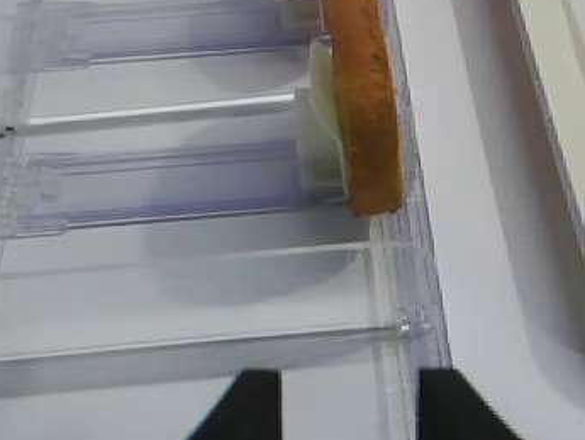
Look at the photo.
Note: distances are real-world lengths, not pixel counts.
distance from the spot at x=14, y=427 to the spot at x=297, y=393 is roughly 0.113 m
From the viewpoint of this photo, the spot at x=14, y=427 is 0.337 m away.
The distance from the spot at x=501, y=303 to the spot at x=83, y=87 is 0.241 m.
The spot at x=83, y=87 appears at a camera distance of 0.441 m.
